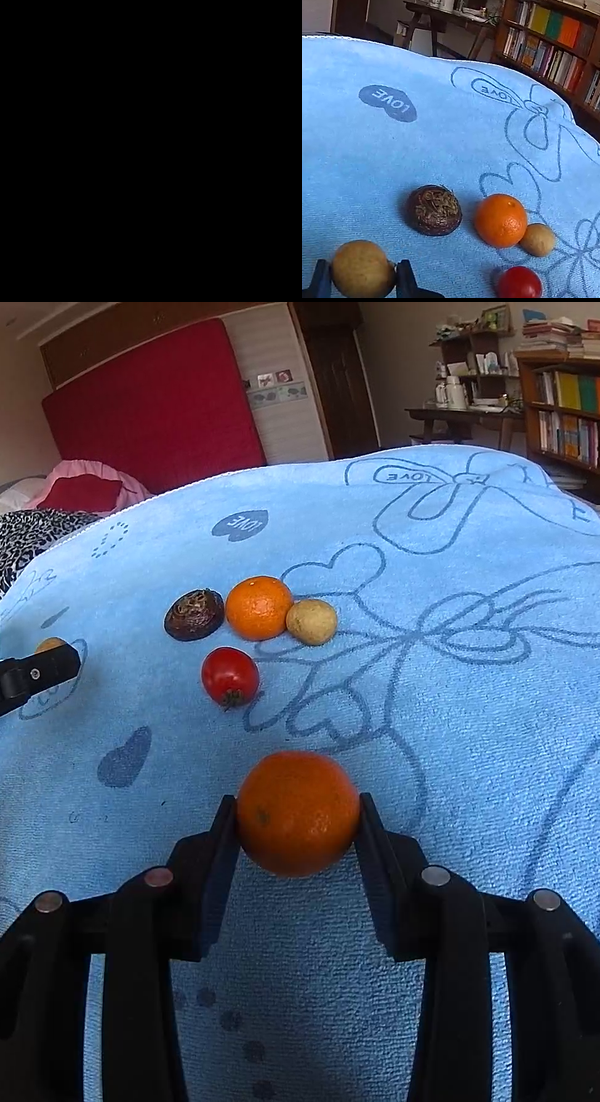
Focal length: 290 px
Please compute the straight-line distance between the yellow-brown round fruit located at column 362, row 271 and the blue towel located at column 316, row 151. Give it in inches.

5.9 inches

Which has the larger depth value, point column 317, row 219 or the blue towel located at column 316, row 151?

The blue towel located at column 316, row 151

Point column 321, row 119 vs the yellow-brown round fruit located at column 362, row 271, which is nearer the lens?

The yellow-brown round fruit located at column 362, row 271

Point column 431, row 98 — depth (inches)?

14.6 inches

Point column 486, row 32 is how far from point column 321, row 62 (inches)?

76.9 inches

